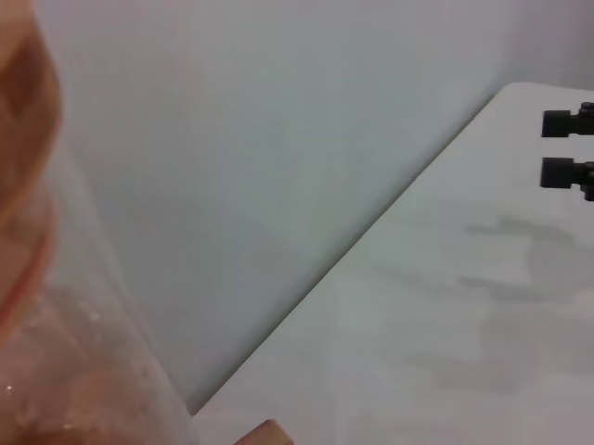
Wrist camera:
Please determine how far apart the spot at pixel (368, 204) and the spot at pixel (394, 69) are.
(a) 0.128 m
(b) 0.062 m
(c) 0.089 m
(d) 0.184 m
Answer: a
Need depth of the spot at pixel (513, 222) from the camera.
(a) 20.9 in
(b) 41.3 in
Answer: a
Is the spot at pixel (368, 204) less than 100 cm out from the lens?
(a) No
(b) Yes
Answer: b
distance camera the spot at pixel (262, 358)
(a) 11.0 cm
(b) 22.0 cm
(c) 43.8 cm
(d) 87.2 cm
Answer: c
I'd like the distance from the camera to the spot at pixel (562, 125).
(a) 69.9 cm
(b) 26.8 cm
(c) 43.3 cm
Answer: c
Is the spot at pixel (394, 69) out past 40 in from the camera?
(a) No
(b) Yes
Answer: a
